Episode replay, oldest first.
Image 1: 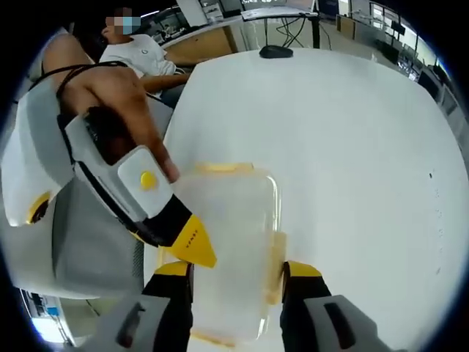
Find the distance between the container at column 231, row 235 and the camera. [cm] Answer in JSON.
{"result_cm": 20}
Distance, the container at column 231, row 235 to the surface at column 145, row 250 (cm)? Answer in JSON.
{"result_cm": 16}
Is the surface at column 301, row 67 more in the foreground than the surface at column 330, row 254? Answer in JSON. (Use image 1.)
{"result": false}
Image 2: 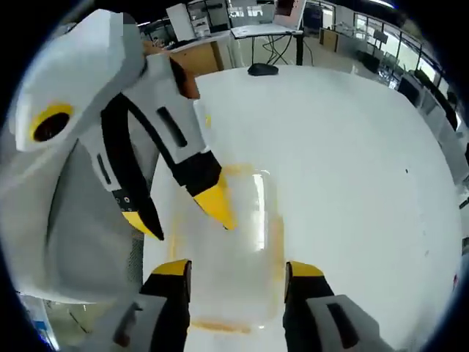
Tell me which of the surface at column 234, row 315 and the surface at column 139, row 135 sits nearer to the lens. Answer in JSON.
{"result": "surface at column 234, row 315"}
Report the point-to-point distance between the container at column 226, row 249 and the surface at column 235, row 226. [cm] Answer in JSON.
{"result_cm": 4}
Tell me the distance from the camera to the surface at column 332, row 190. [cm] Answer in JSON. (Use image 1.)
{"result_cm": 18}
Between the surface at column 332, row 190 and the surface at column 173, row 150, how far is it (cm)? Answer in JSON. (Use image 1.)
{"result_cm": 28}
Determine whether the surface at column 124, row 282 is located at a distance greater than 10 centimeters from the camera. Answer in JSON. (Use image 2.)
{"result": true}
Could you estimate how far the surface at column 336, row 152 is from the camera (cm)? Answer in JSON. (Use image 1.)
{"result_cm": 19}
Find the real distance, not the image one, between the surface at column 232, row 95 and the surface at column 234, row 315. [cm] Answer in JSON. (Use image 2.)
{"result_cm": 47}
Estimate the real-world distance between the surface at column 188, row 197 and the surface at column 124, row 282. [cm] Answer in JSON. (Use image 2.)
{"result_cm": 20}
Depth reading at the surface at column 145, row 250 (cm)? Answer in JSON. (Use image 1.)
{"result_cm": 22}
